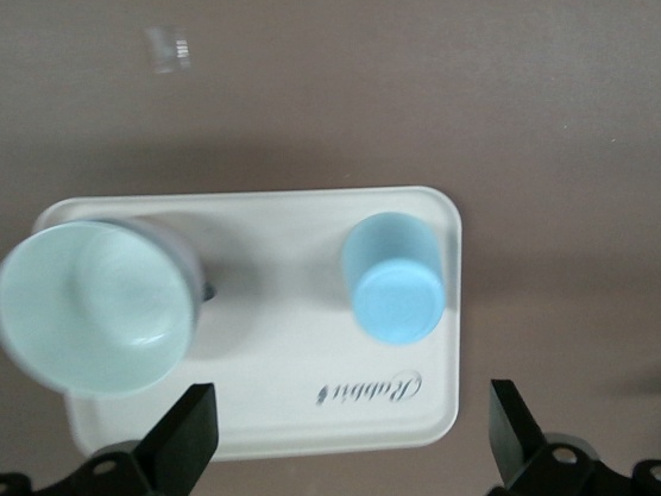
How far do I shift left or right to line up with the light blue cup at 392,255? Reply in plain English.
1.5 cm to the right, roughly.
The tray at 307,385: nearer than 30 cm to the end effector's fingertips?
Yep
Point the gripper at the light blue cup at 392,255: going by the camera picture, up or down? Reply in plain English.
Up.
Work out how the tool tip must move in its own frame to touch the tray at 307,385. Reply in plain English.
The gripper should go 5.3 cm to the left, 9.5 cm down and 20.3 cm forward.
